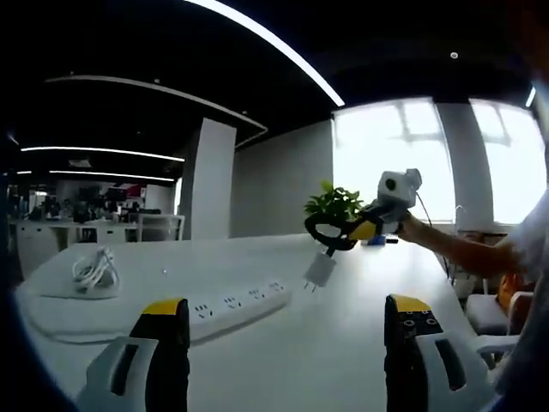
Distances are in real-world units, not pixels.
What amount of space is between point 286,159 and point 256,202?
3.323 ft

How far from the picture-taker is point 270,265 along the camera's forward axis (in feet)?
1.746

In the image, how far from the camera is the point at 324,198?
1.056 metres

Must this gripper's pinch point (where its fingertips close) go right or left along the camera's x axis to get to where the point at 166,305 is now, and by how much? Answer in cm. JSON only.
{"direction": "left", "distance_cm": 6.4}

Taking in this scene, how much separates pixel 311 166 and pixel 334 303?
8.757 feet

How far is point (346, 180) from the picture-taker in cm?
245.2

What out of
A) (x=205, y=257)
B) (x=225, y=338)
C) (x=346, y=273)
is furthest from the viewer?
(x=205, y=257)

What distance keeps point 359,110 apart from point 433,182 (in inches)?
59.90

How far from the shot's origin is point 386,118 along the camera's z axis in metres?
2.005

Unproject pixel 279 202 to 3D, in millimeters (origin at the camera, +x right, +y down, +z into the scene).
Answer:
(-61, -245, 3117)

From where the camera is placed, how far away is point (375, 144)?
214.9 centimetres

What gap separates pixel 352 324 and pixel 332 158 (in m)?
2.616

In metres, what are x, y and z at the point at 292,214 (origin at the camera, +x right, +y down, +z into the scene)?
(0.150, -0.036, 2.945)

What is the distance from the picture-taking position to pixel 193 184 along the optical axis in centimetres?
255.4

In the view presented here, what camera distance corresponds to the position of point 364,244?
40.07 inches

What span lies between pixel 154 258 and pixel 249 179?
130.03 inches

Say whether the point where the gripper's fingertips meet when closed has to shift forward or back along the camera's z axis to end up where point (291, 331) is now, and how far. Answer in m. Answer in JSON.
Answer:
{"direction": "forward", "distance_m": 0.073}

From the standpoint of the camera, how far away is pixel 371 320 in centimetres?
20.7

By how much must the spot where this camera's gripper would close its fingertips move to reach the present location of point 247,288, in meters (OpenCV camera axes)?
(-0.053, 0.063, 0.141)

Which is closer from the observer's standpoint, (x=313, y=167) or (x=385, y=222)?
(x=385, y=222)

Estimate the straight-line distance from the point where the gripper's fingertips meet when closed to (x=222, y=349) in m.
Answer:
0.115

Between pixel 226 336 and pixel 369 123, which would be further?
pixel 369 123

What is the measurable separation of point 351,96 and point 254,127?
1920 mm

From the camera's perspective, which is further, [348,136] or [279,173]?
[279,173]

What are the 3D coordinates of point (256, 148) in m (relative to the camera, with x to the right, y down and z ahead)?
(-0.557, -1.423, 3.578)

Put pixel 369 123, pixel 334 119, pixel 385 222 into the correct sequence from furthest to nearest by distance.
pixel 334 119, pixel 369 123, pixel 385 222

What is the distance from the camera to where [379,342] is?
0.498 feet
